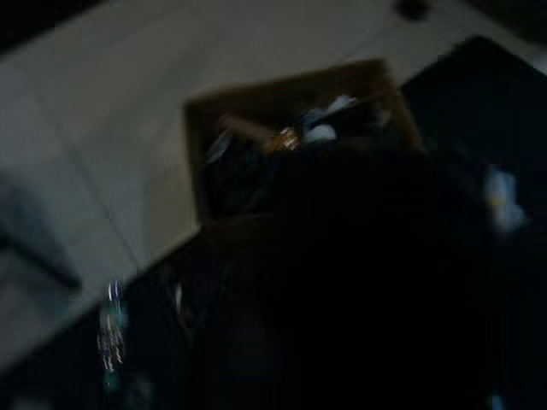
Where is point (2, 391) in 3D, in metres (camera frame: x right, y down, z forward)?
(-0.471, 0.324, 0.591)

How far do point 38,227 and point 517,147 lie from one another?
992 mm

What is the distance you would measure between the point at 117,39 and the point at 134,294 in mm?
717

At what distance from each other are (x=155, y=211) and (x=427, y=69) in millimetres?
675

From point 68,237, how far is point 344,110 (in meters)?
0.61

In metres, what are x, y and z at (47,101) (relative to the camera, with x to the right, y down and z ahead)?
(-0.581, -0.263, 0.869)

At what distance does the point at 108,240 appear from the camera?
69.8 centimetres

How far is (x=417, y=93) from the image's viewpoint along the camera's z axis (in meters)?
0.74

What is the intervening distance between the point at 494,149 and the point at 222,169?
531mm

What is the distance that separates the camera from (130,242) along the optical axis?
2.275 feet

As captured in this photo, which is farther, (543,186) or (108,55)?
(108,55)

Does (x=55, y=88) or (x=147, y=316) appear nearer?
(x=147, y=316)

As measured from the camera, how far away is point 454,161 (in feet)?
2.15

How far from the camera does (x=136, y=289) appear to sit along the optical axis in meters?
0.65

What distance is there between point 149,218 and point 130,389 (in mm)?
317

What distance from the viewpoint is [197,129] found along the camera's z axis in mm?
693

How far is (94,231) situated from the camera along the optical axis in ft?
2.33

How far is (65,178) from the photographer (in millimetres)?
771

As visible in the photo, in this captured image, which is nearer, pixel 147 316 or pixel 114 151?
pixel 147 316

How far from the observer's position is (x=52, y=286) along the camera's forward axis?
0.66 metres

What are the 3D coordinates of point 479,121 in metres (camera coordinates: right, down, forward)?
(0.419, -0.169, 0.698)
